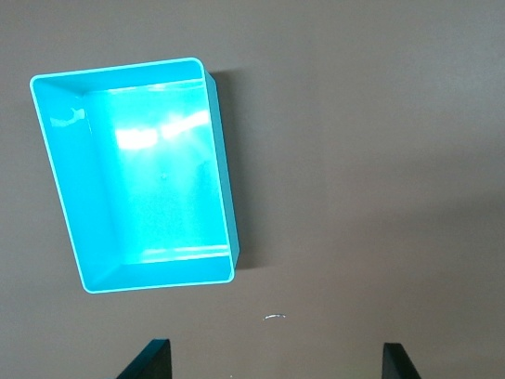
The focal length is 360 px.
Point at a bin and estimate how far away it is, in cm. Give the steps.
Position in the image: (57, 168)
Edge pixels: (120, 66), (152, 288)
Span in the image = sqrt((152 - 120)^2 + (288 - 66)^2) = 224 px
Real span ≈ 32.4 cm
Depth = focal length * real span / span in the image = 360 * 32.4 / 224 = 52.1 cm
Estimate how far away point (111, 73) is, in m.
0.496
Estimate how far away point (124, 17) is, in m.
0.551
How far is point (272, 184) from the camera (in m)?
0.613
